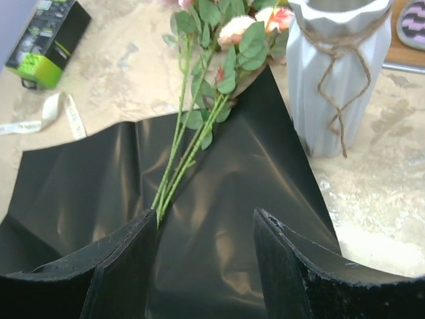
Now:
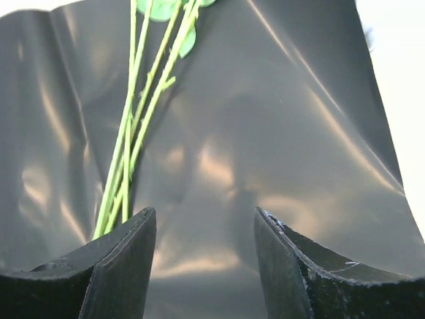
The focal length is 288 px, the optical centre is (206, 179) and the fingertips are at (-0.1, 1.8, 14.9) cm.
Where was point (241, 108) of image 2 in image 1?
[234, 182]
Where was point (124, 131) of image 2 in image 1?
[161, 190]
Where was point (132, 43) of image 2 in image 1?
[174, 140]
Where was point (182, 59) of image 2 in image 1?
[203, 151]
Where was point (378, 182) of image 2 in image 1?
[320, 236]
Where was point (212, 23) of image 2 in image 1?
[222, 132]
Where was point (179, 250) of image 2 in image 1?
[183, 274]
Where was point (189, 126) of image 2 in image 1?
[202, 191]
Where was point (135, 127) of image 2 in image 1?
[169, 189]
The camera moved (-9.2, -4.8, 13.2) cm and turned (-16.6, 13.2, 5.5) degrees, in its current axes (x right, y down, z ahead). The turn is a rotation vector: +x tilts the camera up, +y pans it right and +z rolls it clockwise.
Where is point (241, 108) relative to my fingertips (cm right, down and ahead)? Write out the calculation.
Same point in image 1: (234, 182)
Lens distortion: small
With the camera's turn undone = (234, 182) rotated by (16.6, -13.2, -5.5) degrees = (163, 96)
Shift in x = 163 - 241 = -78 px
Pixels from centre = 163 - 206 = -43 px
Depth = (focal length * move right - pixels from centre * move ahead) / shift = (288 * (-9.2) - (-43) * 13.2) / (-78) = (-2649.6 - (-567.6)) / (-78) = -2082 / (-78) = 26.7 cm
Right of the camera = (x - centre x) * depth / focal length = (241 - 206) * 26.7 / 288 = 3.2 cm
Down from the camera = (y - centre y) * depth / focal length = (108 - 179) * 26.7 / 288 = -6.6 cm
From the fingertips = (right, down, depth) - fingertips = (3.2, -6.6, 26.7) - (-0.1, 1.8, 14.9) = (3.3, -8.4, 11.8) cm
Would the fingertips close on that exact spot? no
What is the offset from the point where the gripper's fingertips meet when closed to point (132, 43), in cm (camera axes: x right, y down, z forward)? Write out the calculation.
Same point in image 1: (174, 140)
Lens distortion: small
With the camera's turn undone = (174, 140) rotated by (16.6, -13.2, -5.5) degrees = (89, 51)
Shift in x = 89 - 132 = -43 px
Pixels from centre = 89 - 206 = -117 px
Depth = (focal length * move right - pixels from centre * move ahead) / shift = (288 * (-9.2) - (-117) * 13.2) / (-43) = (-2649.6 - (-1544.4)) / (-43) = -1105.2 / (-43) = 25.7 cm
Right of the camera = (x - centre x) * depth / focal length = (132 - 206) * 25.7 / 288 = -6.6 cm
Down from the camera = (y - centre y) * depth / focal length = (43 - 179) * 25.7 / 288 = -12.1 cm
From the fingertips = (right, down, depth) - fingertips = (-6.6, -12.1, 25.7) - (-0.1, 1.8, 14.9) = (-6.5, -13.9, 10.8) cm
Would the fingertips close on that exact spot? no
